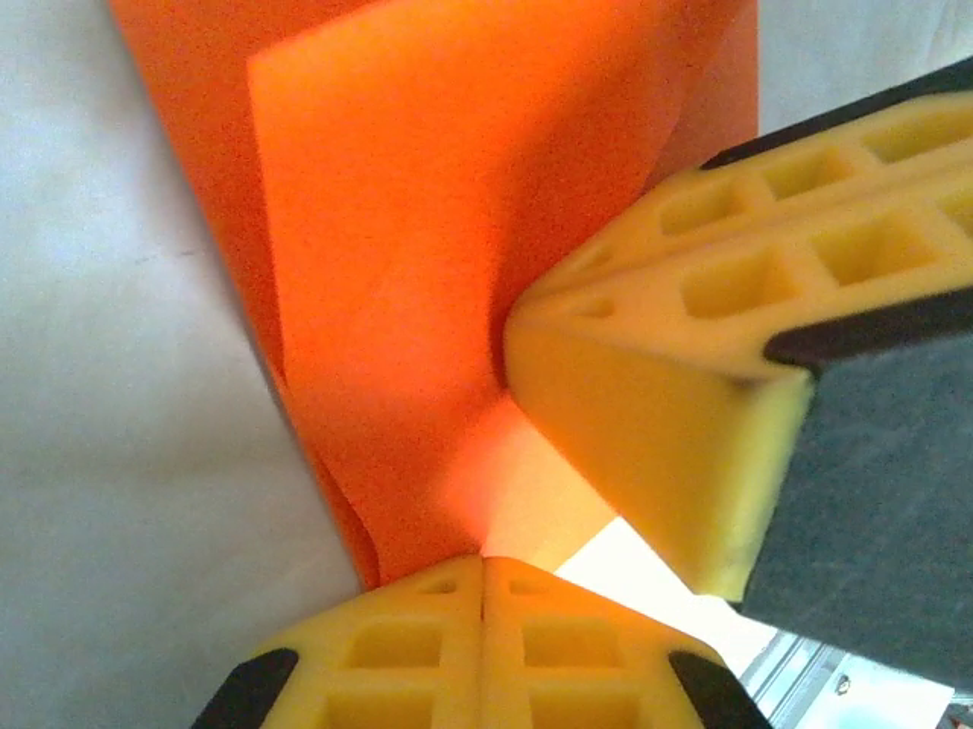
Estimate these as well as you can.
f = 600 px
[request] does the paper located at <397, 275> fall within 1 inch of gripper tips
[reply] no
